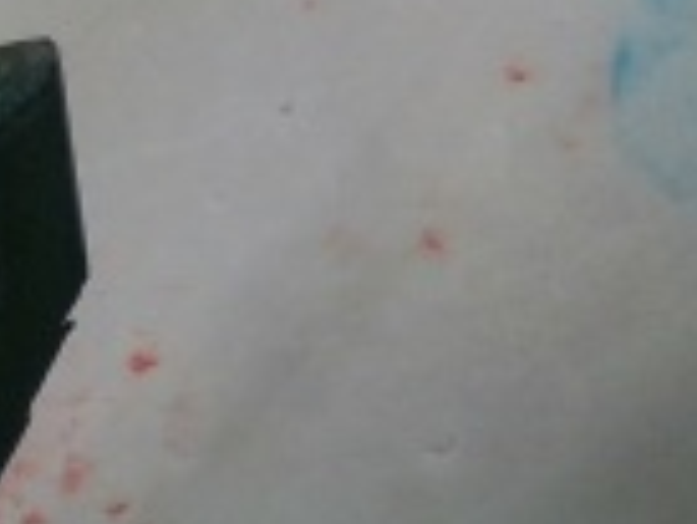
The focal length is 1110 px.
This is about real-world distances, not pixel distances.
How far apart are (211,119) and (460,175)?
46 mm

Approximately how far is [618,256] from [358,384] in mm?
38

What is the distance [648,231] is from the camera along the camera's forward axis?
0.469 feet

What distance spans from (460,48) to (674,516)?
7.8 centimetres

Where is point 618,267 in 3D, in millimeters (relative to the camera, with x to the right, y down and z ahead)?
(35, 1, 143)

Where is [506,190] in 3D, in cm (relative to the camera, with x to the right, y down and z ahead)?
(2.2, -1.0, 15.4)

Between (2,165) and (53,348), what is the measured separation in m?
0.020

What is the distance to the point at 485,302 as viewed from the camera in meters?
0.147

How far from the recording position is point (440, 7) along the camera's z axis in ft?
0.570

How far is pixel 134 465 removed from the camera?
0.156m

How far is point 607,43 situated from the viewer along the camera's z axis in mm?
159

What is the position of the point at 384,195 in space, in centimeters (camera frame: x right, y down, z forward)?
(0.6, -1.0, 16.1)

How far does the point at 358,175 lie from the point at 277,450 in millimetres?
42

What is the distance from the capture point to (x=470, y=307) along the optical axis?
0.484 ft

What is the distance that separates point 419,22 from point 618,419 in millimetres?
73

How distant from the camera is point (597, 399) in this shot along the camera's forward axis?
0.136 m

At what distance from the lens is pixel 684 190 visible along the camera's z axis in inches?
5.67

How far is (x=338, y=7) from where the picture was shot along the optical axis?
0.182 metres
